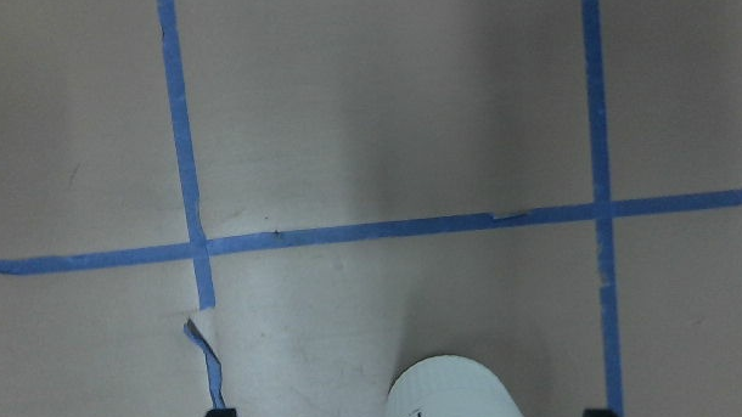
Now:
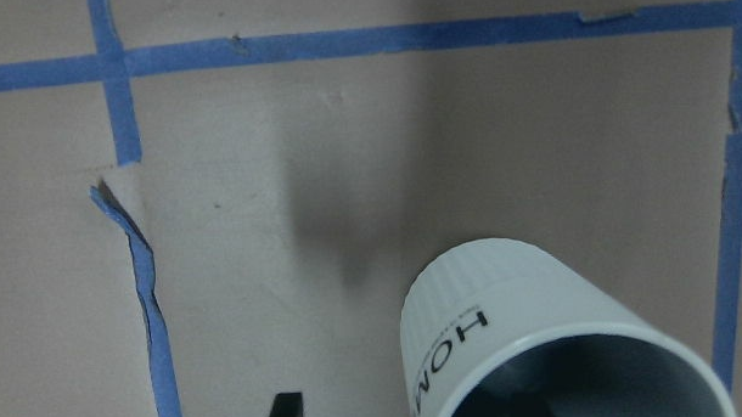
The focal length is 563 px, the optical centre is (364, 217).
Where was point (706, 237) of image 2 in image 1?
[592, 354]
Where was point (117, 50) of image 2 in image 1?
[202, 239]
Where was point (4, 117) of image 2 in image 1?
[131, 281]
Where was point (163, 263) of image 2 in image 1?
[227, 372]
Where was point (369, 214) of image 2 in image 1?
[361, 340]
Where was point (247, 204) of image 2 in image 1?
[282, 334]
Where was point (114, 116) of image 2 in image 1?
[199, 279]
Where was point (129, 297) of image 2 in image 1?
[204, 394]
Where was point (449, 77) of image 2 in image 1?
[411, 252]
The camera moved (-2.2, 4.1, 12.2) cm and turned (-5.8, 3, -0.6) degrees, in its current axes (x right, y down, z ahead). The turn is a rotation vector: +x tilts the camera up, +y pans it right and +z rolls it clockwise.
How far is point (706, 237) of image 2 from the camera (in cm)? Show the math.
Same point in image 1: (592, 354)
Lens distortion: small
With the camera's turn undone = (592, 354) rotated by (5.8, -3, 0.6) degrees = (553, 295)
Disparity in x = 553 - 706 = -153 px
Pixels from centre = 553 - 364 = 189 px
Depth = (focal length × move right - pixels from centre × move ahead) / disparity = (563 × (-2.2) - 189 × 12.2) / (-153) = (-1238.6 - 2305.8) / (-153) = -3544.4 / (-153) = 23.2 cm
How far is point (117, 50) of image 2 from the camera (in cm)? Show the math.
Same point in image 1: (202, 239)
Lens distortion: small
With the camera's turn undone = (202, 239) rotated by (5.8, -3, 0.6) degrees = (169, 180)
Disparity in y = 180 - 50 = 130 px
Pixels from centre = 180 - 217 = -37 px
Depth = (focal length × move down - pixels from centre × move ahead) / disparity = (563 × 4.1 - (-37) × 12.2) / 130 = (2308.3 - (-451.4)) / 130 = 2759.7 / 130 = 21.2 cm
